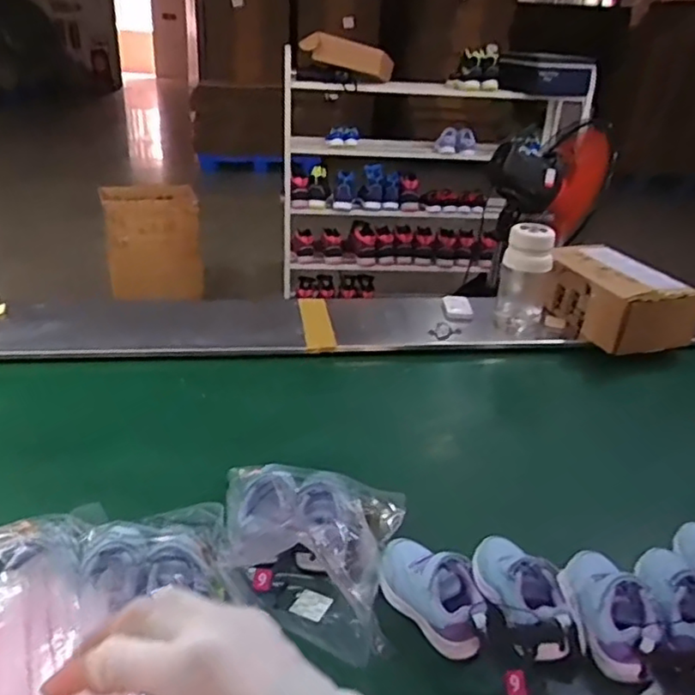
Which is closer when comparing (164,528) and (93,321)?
(164,528)

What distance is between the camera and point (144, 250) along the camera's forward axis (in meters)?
2.64

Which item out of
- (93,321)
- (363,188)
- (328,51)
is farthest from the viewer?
(363,188)

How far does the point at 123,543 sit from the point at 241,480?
0.695 feet

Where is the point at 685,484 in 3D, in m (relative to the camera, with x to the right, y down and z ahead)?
(0.771, 0.312, 1.453)

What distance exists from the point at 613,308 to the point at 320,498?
791 millimetres

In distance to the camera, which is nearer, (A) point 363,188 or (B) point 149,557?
(B) point 149,557

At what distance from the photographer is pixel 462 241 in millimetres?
2555

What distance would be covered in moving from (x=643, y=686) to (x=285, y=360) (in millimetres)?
779

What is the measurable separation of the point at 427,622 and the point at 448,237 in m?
2.04

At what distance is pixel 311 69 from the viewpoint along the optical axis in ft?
7.50

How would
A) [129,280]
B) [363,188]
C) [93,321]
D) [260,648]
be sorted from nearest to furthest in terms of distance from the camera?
[260,648]
[93,321]
[363,188]
[129,280]

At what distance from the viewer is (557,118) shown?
2.66 metres

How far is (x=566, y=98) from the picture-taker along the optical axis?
2.37m

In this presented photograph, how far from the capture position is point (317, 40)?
213.5 cm

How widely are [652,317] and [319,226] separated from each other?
1495mm

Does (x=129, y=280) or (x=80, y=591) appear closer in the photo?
(x=80, y=591)

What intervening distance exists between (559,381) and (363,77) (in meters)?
1.33

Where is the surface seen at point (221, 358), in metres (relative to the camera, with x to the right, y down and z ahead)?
(-0.229, 0.020, 1.160)

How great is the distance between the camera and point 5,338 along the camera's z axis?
1.23 m

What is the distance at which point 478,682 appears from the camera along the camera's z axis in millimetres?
637

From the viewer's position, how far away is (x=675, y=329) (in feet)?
4.37

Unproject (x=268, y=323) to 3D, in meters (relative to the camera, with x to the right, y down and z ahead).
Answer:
(-0.161, -0.050, 1.306)
